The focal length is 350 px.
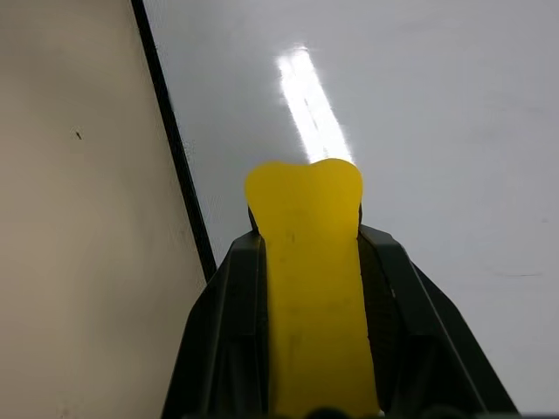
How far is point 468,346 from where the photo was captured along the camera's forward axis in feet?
0.199

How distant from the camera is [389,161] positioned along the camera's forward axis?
123 mm

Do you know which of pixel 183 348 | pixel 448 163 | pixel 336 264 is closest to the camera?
pixel 183 348

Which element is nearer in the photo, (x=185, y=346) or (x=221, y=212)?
(x=185, y=346)

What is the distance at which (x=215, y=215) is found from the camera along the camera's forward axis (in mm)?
122

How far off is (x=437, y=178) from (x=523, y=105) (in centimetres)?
4.3

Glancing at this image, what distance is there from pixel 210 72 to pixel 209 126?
0.073ft

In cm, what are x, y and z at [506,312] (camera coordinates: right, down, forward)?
(7.6, 3.4, 11.1)

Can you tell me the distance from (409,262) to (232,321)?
39mm

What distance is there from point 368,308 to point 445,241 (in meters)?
0.056

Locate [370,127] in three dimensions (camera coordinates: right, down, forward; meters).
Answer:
(0.035, -0.030, 0.126)

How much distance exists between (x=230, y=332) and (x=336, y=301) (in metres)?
0.029

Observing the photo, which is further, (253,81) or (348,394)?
(253,81)

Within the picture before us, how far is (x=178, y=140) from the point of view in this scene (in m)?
0.129

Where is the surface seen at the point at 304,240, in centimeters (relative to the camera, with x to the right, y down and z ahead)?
(0.7, 0.8, 8.8)

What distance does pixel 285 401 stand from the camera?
7.2 centimetres

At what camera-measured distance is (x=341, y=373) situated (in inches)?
2.91

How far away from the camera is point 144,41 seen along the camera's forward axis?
0.458 ft

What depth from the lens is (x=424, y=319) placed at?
0.063 meters

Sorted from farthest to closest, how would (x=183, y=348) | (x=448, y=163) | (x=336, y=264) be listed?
(x=448, y=163), (x=336, y=264), (x=183, y=348)

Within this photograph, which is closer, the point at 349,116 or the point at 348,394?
the point at 348,394

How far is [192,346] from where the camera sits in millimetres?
61

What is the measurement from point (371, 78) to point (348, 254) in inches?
3.04
